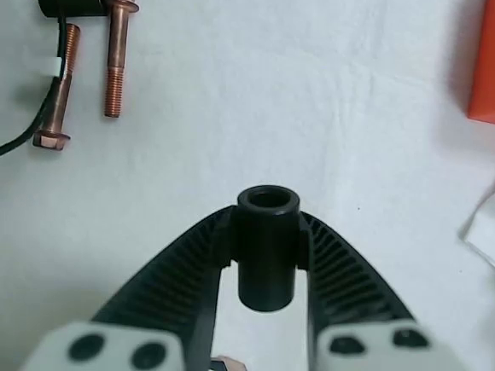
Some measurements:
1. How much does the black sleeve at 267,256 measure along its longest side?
From one end to the other, the black sleeve at 267,256 is roughly 0.042 meters.
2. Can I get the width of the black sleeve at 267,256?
Side to side, the width of the black sleeve at 267,256 is about 0.021 meters.
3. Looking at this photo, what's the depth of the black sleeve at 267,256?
Measured from the camera, the black sleeve at 267,256 is 0.121 meters away.
